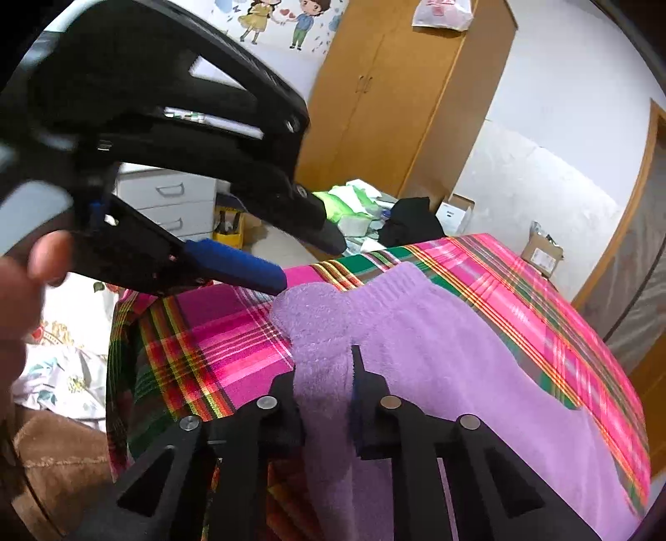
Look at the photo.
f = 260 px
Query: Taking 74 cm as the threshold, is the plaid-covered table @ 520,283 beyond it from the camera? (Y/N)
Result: N
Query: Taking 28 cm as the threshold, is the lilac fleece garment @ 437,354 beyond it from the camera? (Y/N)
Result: N
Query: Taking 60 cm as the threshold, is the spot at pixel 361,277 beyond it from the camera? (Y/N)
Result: N
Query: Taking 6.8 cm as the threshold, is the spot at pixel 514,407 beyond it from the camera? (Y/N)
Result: Y
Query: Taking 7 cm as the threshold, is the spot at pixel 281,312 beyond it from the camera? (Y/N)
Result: Y
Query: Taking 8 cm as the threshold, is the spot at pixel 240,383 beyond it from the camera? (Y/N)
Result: Y
